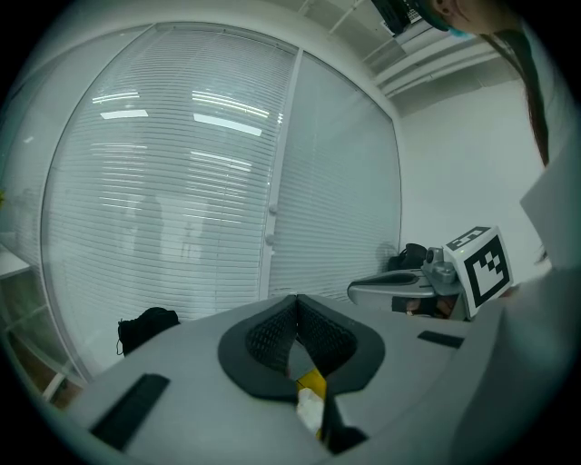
The spot at pixel (178, 313) and the spot at pixel (393, 175): which is further from the camera?
=> the spot at pixel (393, 175)
What depth would a depth sensor at the camera report for the spot at pixel (213, 147)?
=> approximately 38.6 centimetres
Identify the one closer to the camera: the spot at pixel (244, 231) or the spot at pixel (319, 184).
=> the spot at pixel (244, 231)
